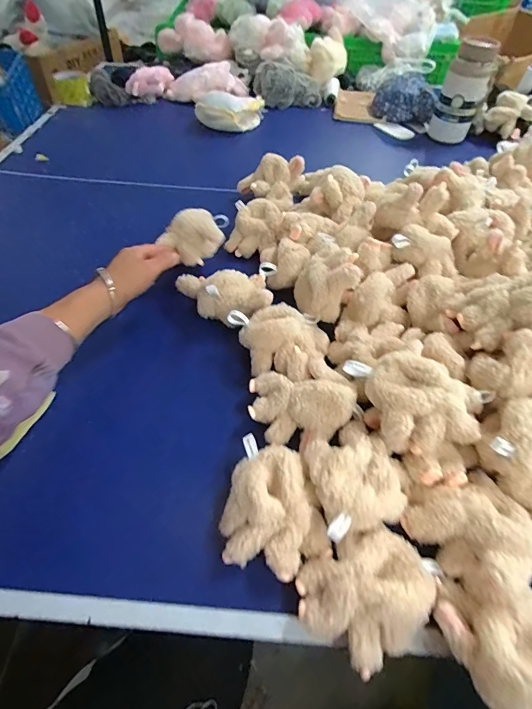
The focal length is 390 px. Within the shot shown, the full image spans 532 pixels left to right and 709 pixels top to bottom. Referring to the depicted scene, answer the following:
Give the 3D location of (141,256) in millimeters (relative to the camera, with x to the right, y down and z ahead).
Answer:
(-165, -130, 520)

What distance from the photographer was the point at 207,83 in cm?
106.8

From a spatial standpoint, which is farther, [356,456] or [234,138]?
[234,138]

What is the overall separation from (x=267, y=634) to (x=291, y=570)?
0.185ft

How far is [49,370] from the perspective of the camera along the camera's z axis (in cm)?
40.0

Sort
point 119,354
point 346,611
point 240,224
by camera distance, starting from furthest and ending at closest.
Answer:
point 240,224, point 119,354, point 346,611

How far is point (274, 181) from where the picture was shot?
75.4 cm

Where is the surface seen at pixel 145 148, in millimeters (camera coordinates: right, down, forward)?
(-311, -530, 1007)

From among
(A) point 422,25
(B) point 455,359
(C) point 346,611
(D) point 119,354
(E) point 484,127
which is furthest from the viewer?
(A) point 422,25

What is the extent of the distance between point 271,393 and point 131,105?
0.985 meters

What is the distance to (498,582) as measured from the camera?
313mm

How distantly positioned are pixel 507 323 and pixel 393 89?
2.919 feet

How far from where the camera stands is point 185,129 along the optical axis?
3.370ft

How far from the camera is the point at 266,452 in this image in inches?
16.24

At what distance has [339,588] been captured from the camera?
333mm

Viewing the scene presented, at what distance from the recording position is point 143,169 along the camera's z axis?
978mm

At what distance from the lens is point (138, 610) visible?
1.171 ft

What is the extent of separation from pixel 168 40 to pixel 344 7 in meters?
0.539

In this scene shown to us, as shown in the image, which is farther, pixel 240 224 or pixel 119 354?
pixel 240 224

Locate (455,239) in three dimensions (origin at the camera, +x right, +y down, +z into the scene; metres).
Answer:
(0.288, -0.176, 0.595)

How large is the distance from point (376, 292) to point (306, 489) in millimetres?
265

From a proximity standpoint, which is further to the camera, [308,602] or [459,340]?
[459,340]

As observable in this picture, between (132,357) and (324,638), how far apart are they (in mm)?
394
